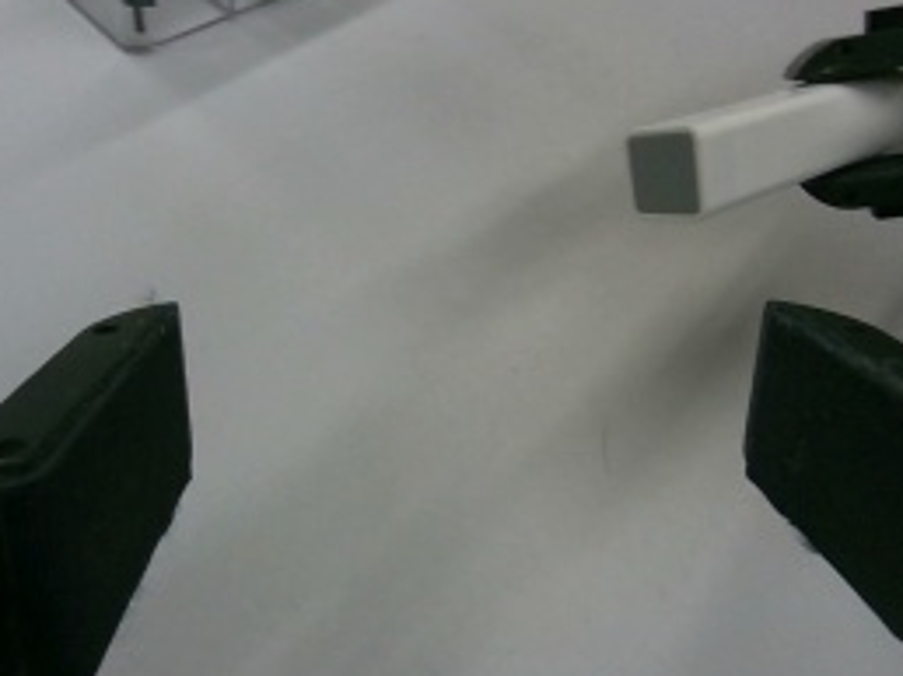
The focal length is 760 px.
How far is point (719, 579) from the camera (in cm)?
18.6
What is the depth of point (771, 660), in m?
0.18
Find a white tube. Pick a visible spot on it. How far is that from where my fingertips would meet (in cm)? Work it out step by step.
Where the fingertips would meet: pixel (474, 341), depth ≈ 11.4 cm
White tube: pixel (712, 159), depth ≈ 15.1 cm
Ahead = object depth - fingertip depth = 15.1 - 11.4 = 3.7 cm
Right of the fingertips ≈ 5.1 cm
Down from the fingertips ≈ -3.4 cm
Total distance = √(ahead² + right² + down²) = √(3.7² + 5.1² + (-3.4)²) = 7.2 cm
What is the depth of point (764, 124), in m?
0.16
